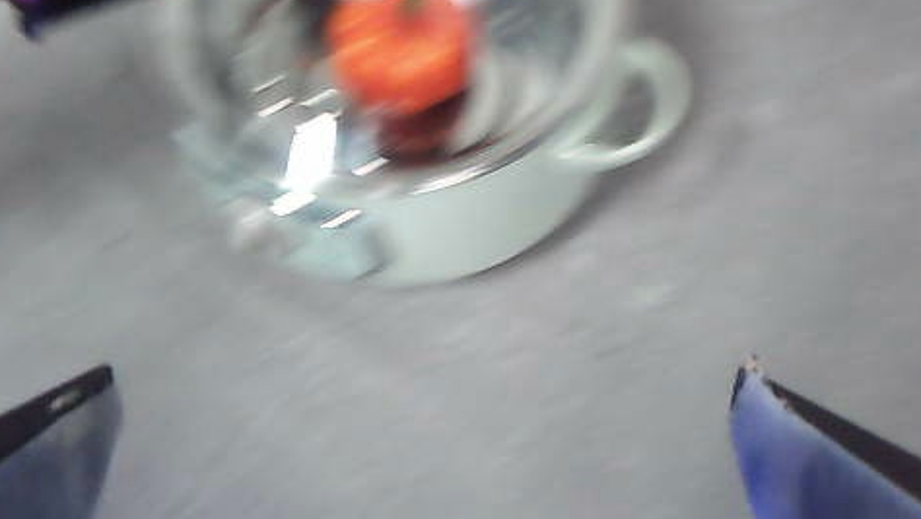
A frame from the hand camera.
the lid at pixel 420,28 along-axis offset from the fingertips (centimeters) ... 34.2
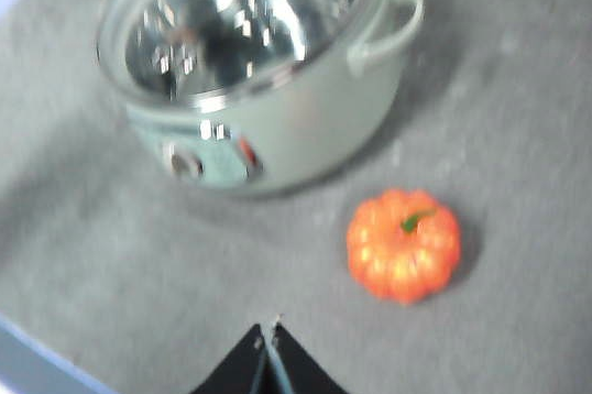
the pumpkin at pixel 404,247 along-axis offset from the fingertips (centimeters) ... 20.1
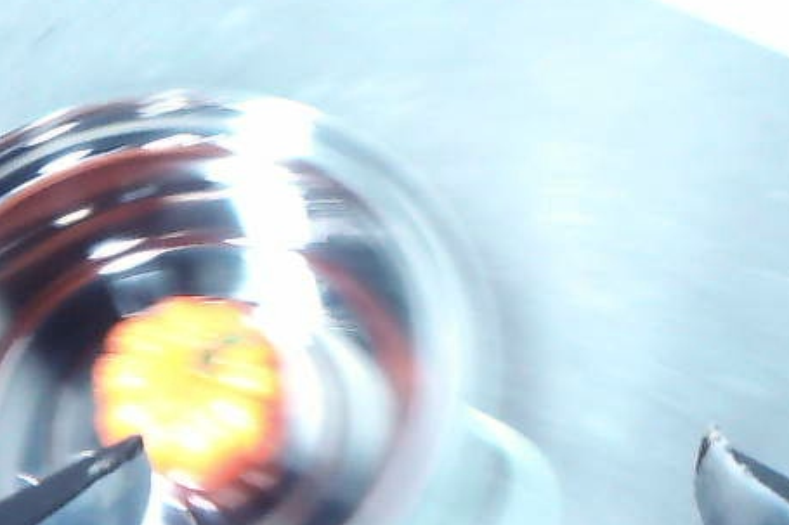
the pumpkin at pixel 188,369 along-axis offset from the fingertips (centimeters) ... 16.3
